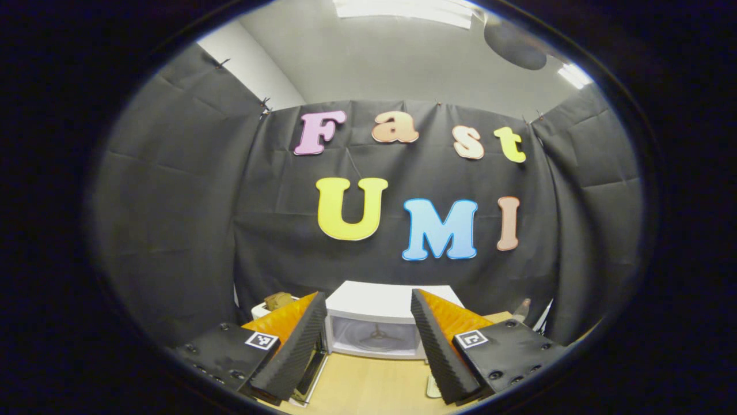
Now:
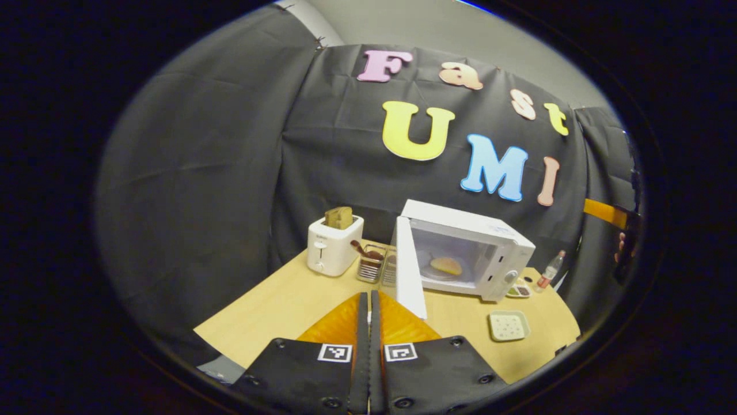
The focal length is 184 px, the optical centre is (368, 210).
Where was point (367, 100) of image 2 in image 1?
[303, 178]
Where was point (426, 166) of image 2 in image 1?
[366, 243]
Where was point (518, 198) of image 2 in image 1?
[472, 254]
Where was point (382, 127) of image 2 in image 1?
[316, 210]
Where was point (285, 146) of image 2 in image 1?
[237, 230]
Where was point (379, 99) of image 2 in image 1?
[314, 175]
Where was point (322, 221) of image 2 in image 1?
[263, 305]
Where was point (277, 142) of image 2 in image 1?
[229, 227]
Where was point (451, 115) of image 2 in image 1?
[384, 183]
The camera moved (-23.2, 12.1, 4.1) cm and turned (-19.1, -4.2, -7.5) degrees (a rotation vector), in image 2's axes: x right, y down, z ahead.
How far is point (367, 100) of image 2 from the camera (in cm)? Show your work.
Match in image 1: (303, 178)
Lens distortion: too large to triangulate
Depth by eye: about 77.3 cm
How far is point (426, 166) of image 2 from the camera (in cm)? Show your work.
Match in image 1: (366, 243)
Lens distortion: too large to triangulate
Depth by eye: about 80.2 cm
